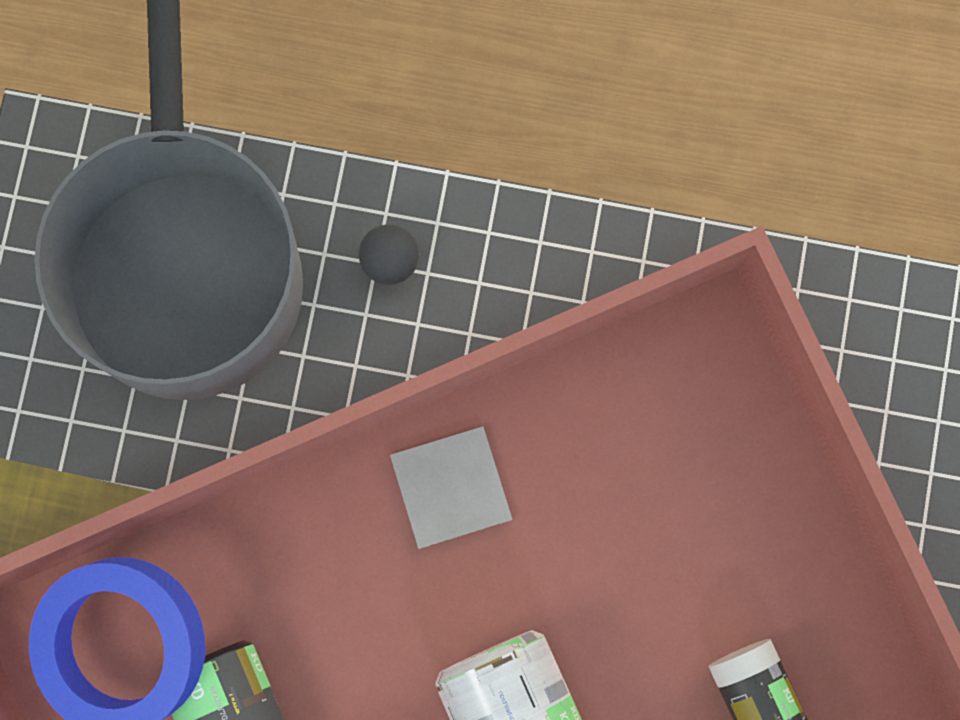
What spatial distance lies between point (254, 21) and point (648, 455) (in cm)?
103.3

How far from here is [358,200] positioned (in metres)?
1.187

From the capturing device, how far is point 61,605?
105.4 cm

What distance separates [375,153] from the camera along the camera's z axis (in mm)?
1967

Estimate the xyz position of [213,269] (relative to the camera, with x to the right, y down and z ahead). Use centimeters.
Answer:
(-18.9, -6.4, 117.2)

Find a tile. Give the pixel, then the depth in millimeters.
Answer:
[451, 487], 1146 millimeters

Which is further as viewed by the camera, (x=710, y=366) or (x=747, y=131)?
(x=747, y=131)

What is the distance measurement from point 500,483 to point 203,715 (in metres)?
0.255

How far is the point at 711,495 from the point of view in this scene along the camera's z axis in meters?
1.156

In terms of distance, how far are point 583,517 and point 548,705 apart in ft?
0.485

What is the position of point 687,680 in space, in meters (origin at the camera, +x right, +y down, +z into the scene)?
(0.143, 0.221, 1.135)

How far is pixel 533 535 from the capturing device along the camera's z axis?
114.8cm

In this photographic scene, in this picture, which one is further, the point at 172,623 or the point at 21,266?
the point at 21,266

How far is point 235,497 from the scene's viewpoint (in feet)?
3.765

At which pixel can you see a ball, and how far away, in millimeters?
[388,254], 1138 millimeters

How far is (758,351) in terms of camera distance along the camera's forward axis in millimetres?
1173

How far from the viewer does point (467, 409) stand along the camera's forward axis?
116.1 centimetres

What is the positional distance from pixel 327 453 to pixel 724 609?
0.297 metres
